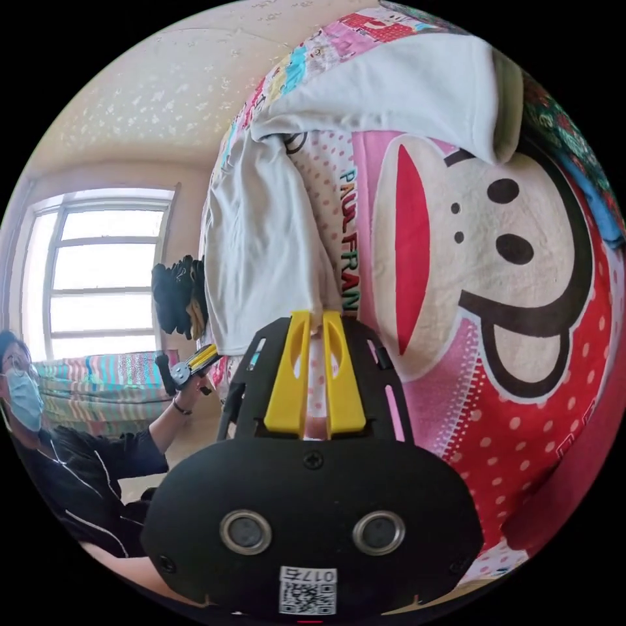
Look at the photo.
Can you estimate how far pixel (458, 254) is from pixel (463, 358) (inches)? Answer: 2.6 inches
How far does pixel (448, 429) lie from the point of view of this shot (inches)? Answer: 3.5 inches
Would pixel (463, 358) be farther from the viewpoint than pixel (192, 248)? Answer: no
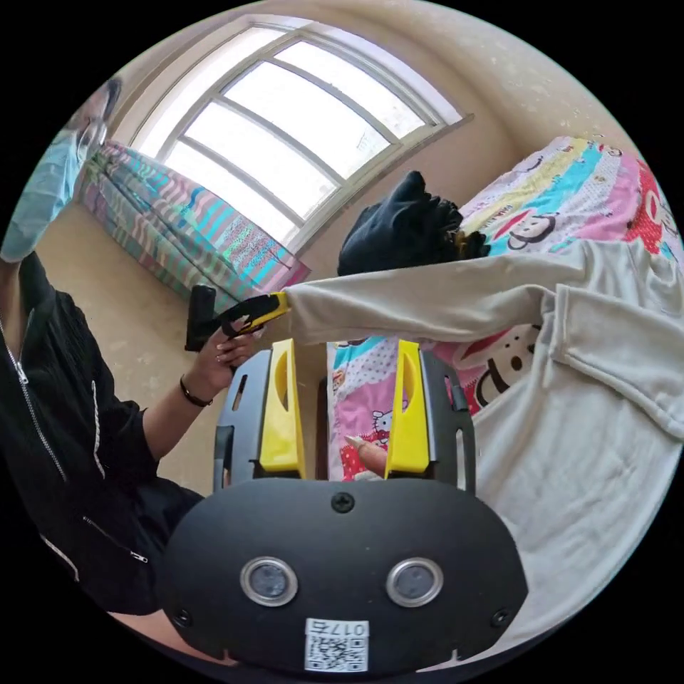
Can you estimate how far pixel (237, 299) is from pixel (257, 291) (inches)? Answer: 5.1 inches
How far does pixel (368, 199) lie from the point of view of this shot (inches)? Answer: 38.7 inches
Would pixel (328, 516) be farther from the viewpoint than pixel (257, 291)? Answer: no
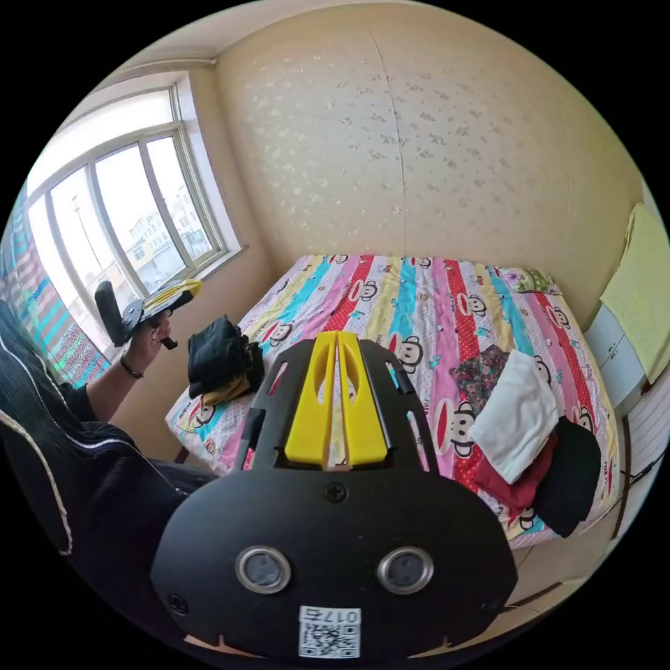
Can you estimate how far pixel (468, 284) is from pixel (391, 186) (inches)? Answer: 34.4 inches
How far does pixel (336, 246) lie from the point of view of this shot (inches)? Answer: 64.3 inches
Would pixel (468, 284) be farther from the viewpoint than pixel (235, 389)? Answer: yes
